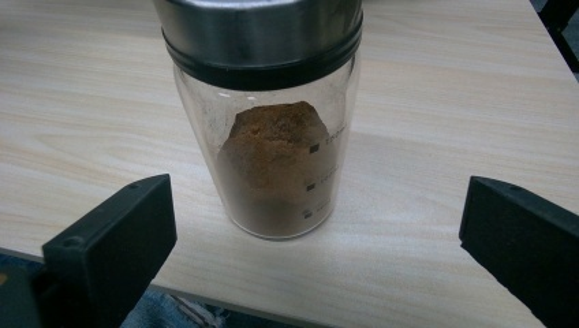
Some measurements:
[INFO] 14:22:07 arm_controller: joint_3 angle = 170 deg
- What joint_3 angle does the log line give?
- The log line gives a joint_3 angle of 170 degrees.
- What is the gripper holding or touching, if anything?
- The gripper isn't holding or touching anything.
- The brushed metal lid at (x=257, y=28) vs pixel (x=566, y=114): is the first one nearer the camera?
- yep
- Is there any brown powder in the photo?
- Yes, there is brown powder in the photo.
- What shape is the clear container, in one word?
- Cylindrical
